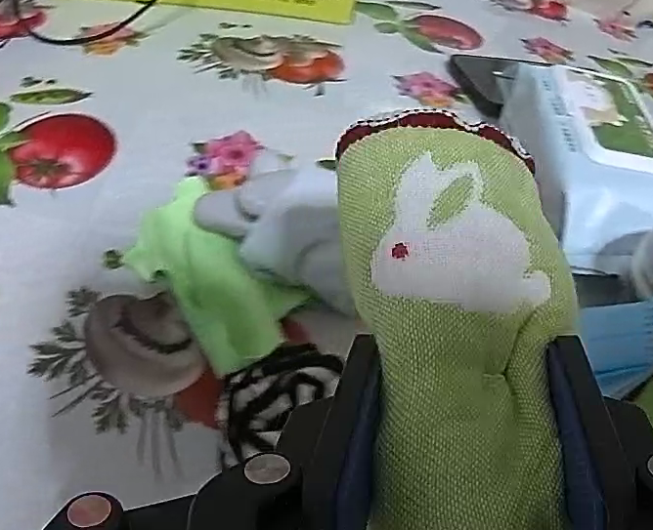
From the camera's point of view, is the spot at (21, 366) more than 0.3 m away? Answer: No.
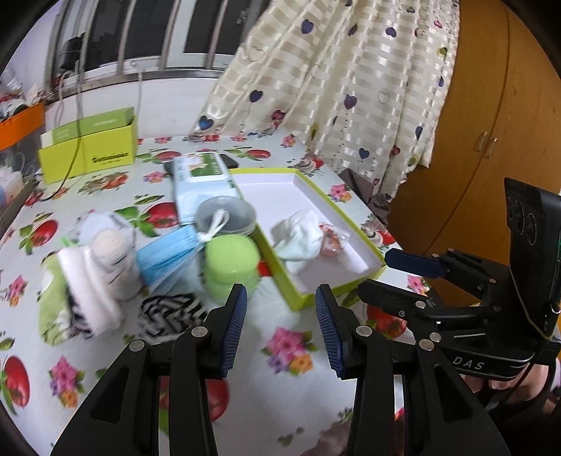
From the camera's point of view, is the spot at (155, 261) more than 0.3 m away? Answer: No.
